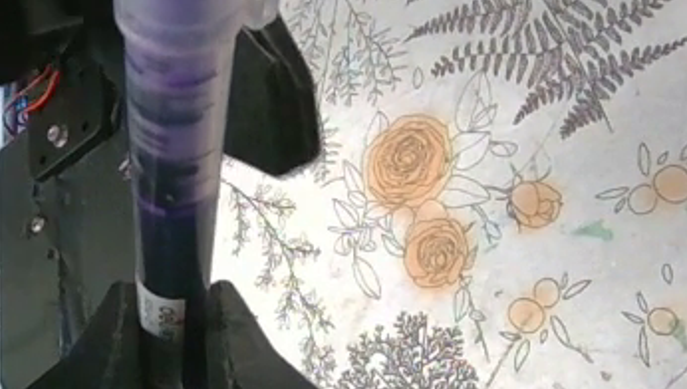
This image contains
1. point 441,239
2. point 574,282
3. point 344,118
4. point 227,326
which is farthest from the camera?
point 344,118

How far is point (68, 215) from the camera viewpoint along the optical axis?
1.542 feet

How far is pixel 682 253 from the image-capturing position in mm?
280

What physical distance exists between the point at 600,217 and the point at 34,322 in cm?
30.8

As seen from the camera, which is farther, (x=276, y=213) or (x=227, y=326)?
(x=276, y=213)

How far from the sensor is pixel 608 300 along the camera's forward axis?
288 mm

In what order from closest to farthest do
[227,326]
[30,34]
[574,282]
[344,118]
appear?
[227,326] → [30,34] → [574,282] → [344,118]

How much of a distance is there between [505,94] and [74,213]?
0.255m

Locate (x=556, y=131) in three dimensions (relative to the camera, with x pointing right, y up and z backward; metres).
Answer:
(0.072, 0.022, -0.317)

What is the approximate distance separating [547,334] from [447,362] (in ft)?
0.119

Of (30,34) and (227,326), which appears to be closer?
(227,326)

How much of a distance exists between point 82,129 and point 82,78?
3.8 cm

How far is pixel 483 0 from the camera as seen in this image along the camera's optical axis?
0.353 meters

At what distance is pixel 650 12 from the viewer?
1.022 feet

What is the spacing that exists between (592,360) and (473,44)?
5.12 inches

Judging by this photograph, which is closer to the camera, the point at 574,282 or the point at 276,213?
the point at 574,282

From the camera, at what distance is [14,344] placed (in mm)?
464

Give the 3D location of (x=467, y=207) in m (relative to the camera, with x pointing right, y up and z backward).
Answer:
(0.043, -0.005, -0.327)

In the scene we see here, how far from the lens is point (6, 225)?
1.672 ft

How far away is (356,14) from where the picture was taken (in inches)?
15.42

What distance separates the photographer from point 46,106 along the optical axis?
514mm

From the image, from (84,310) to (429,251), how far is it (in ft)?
0.660

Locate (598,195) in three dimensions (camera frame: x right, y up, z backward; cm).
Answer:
(8.1, 0.0, -30.1)
